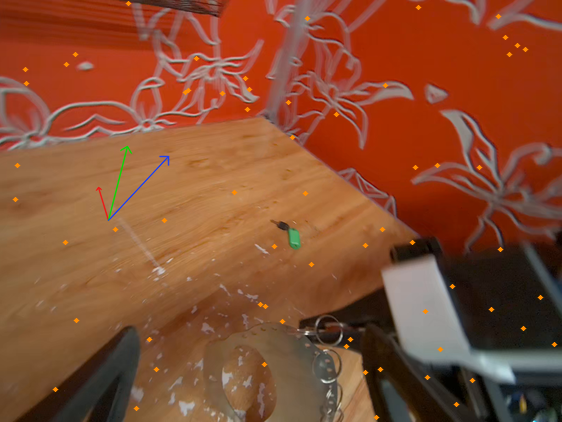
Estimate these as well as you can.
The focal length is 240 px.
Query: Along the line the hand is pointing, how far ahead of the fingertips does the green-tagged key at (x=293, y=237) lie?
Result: about 32.4 centimetres
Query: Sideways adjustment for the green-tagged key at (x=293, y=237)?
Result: right: 9.1 centimetres
